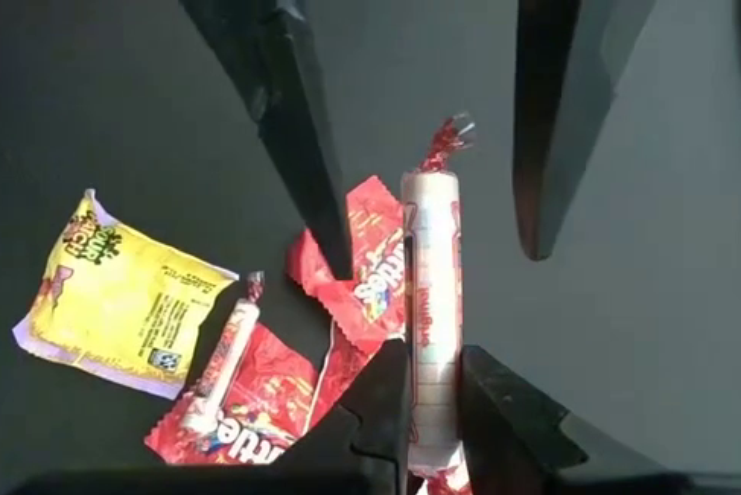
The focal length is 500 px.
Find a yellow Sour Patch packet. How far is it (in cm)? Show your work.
Location: (125, 299)
Edge pixels: (48, 265), (194, 339)
Apparent size = sqrt((194 - 48)^2 + (339 - 265)^2) = 164 px
Actual size ≈ 6.7 cm
Depth = focal length * actual size / apparent size = 500 * 6.7 / 164 = 20.4 cm
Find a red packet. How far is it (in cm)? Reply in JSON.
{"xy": [362, 302], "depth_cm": 25.5}
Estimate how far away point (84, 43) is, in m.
0.246
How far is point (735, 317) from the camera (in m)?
0.367
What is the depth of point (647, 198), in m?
0.363
